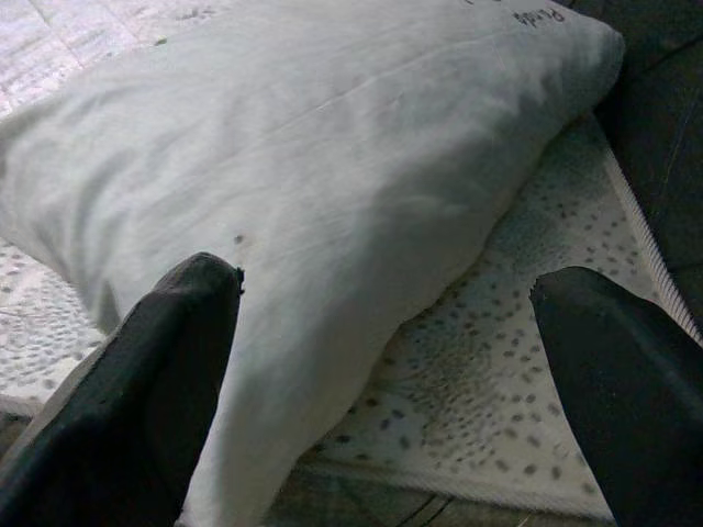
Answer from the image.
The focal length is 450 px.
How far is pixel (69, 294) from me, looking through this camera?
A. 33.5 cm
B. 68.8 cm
A.
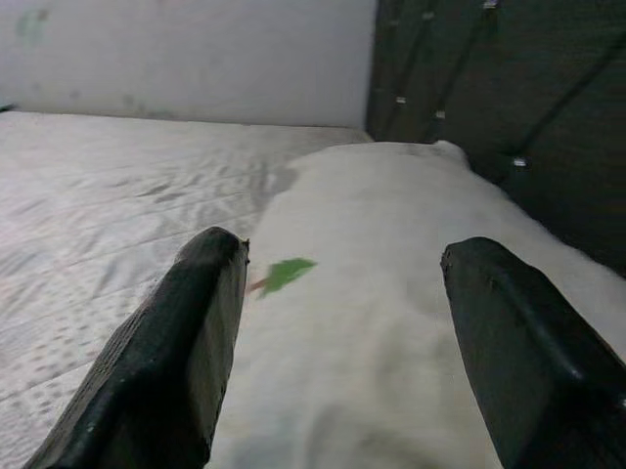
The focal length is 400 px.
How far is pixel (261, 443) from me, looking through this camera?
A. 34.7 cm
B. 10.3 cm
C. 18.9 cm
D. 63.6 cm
C.
